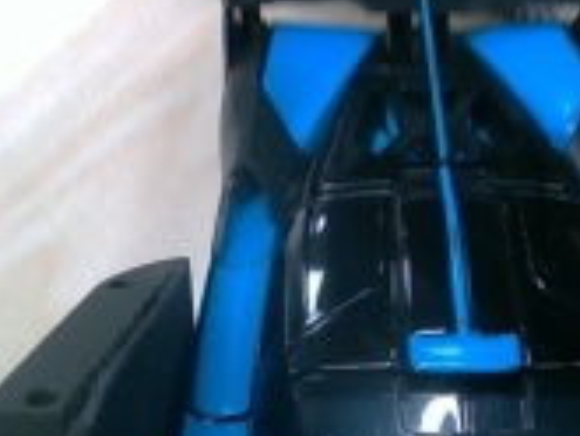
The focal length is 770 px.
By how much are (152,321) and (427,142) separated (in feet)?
0.138

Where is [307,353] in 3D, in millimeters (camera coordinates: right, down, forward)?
(2, 15, 84)

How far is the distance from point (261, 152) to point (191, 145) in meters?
0.058

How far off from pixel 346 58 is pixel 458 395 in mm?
56

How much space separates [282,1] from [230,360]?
67mm

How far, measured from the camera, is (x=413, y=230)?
9.0 cm

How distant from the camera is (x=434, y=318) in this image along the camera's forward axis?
8.3 centimetres

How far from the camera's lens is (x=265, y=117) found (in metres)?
0.106

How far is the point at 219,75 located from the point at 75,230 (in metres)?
0.044

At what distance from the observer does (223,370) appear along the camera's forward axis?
0.282 feet

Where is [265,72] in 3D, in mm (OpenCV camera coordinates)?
(-3, -21, 114)

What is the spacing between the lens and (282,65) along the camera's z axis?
0.376ft

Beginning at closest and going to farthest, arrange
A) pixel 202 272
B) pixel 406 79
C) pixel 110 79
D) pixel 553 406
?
pixel 553 406 → pixel 406 79 → pixel 202 272 → pixel 110 79

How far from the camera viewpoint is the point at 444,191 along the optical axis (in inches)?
3.66

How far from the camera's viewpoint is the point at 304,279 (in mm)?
89

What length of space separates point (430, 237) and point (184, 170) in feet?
0.251

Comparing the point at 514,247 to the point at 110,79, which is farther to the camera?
the point at 110,79

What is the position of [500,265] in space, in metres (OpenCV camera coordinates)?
(0.024, 0.005, 0.086)

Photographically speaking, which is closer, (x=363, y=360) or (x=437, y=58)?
(x=363, y=360)

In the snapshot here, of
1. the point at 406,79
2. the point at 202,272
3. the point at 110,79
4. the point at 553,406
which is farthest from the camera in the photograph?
the point at 110,79

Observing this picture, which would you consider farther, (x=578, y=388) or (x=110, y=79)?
(x=110, y=79)

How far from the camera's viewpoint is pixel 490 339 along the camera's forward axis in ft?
0.265

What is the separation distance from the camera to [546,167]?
96mm
